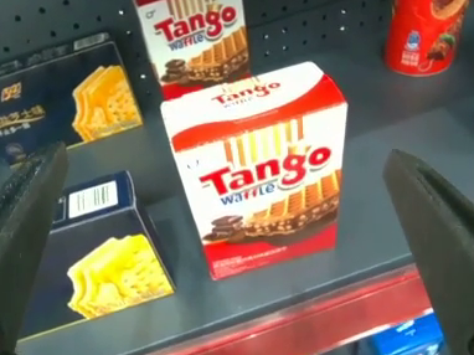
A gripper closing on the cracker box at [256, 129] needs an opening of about 0.097 metres.
